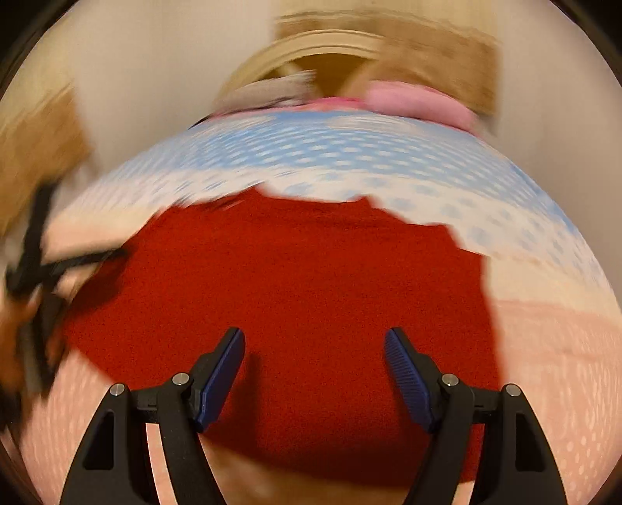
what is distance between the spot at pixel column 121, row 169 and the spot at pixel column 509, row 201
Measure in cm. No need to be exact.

Roughly 118 cm.

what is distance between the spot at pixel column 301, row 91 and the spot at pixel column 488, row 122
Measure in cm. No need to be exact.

Roughly 127 cm.

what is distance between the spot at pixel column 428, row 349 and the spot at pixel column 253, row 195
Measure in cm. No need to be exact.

Roughly 27 cm.

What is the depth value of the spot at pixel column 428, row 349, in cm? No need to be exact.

About 14 cm from the camera.

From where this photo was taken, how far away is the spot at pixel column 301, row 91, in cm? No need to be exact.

Somewhere near 117 cm.

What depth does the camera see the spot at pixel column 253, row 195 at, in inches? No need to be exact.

The spot at pixel column 253, row 195 sits about 12 in away.

